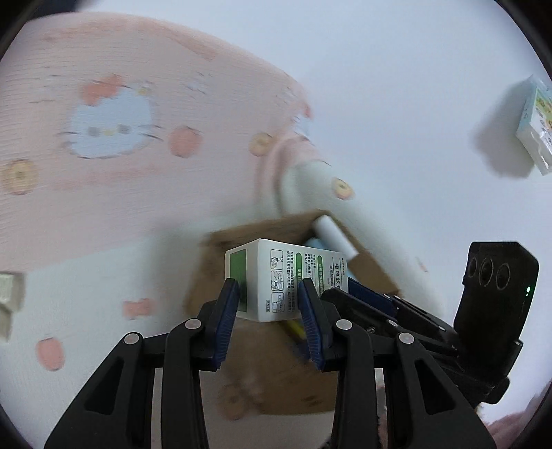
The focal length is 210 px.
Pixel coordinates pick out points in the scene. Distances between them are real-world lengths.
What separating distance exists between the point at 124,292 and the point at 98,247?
0.370ft

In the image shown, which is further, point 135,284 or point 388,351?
point 135,284

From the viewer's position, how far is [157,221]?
0.406 metres

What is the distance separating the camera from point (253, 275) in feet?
0.387

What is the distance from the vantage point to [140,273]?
1.120 feet

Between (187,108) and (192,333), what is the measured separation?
418 millimetres

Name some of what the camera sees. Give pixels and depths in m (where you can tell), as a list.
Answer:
- pink cartoon-print blanket [121, 145]: 0.289 m
- brown cardboard box [276, 363]

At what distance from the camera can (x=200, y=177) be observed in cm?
45.2

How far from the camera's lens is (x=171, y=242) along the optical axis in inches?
16.53

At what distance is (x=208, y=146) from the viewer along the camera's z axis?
429 mm

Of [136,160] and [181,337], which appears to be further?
[136,160]

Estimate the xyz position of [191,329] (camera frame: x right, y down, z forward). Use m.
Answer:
(-0.033, 0.040, 0.075)

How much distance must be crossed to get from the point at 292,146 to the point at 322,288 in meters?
0.491

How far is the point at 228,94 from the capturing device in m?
0.390

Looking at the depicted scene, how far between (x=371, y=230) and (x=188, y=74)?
0.500 metres

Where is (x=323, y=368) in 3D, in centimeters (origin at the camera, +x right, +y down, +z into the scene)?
(1.8, 5.1, 6.5)

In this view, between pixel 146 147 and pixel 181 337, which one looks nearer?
pixel 181 337

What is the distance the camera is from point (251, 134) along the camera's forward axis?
494 mm
